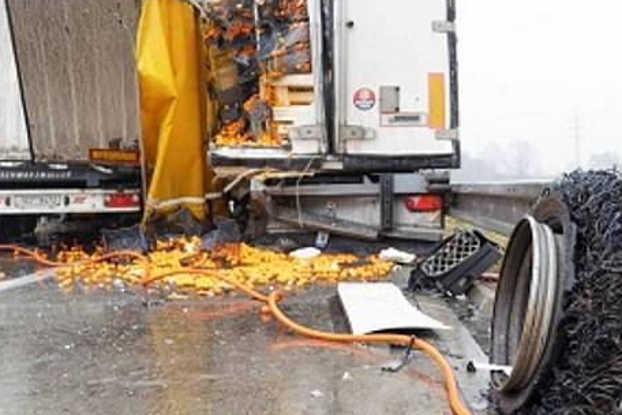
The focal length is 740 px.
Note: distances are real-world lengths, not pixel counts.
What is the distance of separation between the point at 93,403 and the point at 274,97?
15.6 feet

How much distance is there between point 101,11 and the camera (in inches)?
344

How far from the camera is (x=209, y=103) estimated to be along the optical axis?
8346 mm

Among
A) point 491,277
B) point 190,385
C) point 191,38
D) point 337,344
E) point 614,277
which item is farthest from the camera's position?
point 191,38

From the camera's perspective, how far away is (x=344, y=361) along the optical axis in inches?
135

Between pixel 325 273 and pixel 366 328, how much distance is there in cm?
238

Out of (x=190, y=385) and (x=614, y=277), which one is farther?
(x=190, y=385)

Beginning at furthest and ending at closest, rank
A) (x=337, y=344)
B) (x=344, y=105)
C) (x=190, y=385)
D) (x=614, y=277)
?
(x=344, y=105) > (x=337, y=344) > (x=190, y=385) > (x=614, y=277)

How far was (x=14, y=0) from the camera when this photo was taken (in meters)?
8.19

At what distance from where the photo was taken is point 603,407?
7.63 ft

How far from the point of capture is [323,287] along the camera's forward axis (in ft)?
18.5

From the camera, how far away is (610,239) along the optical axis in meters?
2.34

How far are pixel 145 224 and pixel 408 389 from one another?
18.1ft

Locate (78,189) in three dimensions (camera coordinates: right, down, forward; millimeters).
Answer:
(-2761, -223, 8737)

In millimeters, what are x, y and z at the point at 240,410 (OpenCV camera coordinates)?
(-258, 739, 2760)

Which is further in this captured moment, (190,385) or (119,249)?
(119,249)

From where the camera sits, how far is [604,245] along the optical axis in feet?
7.69

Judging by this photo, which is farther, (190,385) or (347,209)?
(347,209)

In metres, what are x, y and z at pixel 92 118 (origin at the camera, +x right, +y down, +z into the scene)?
(-2.81, -1.15, 9.39)

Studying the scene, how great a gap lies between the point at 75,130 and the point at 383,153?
447 centimetres

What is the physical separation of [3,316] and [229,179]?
11.8ft

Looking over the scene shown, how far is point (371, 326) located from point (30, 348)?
173 cm

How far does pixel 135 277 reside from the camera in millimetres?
6176
